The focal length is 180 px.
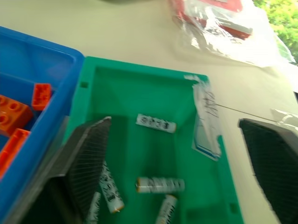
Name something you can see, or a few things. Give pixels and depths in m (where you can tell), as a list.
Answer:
- batteries (156, 123): 0.226 m
- green bin (140, 93)

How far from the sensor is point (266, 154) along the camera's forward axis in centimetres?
7.5

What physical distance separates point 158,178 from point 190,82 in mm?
105

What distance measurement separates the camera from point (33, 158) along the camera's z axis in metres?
0.124

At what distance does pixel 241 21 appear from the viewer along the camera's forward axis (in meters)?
0.401

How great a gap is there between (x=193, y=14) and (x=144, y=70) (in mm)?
256

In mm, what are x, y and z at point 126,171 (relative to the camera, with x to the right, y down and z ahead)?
(-22, 64, 195)

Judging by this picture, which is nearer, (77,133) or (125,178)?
(77,133)

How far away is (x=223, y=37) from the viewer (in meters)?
0.361

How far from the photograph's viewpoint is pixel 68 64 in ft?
0.608

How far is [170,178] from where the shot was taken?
196 millimetres

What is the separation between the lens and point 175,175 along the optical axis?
206mm

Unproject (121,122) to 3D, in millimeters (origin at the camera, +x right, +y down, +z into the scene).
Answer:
(-30, 13, 222)

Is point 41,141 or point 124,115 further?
point 124,115

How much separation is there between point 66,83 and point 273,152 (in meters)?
0.158

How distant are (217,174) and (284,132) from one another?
7.9cm

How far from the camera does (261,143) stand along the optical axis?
79 millimetres

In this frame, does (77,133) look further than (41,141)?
No
